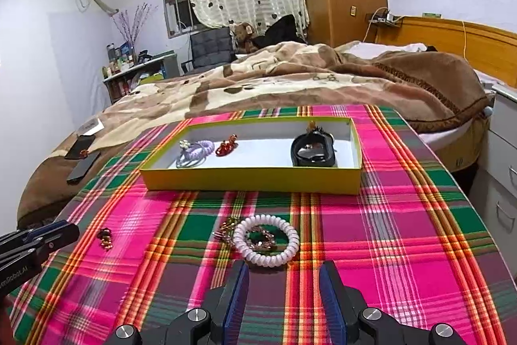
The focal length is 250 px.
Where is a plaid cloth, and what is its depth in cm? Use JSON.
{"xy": [384, 241], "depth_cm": 20.4}
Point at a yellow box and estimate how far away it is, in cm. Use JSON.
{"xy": [252, 180], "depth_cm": 26.5}
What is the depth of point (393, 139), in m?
0.35
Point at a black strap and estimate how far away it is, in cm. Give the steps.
Pixel: (313, 151)
Opposite edges: (291, 147), (333, 147)
Apparent span = 333 - 291 = 42 px
Physical span ≈ 5.3 cm
Distance = focal length · physical span / apparent span = 250 · 5.3 / 42 = 31.5 cm
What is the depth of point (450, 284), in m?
0.16
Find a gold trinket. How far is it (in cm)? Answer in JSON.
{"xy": [226, 226], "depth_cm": 23.8}
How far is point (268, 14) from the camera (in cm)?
205.8
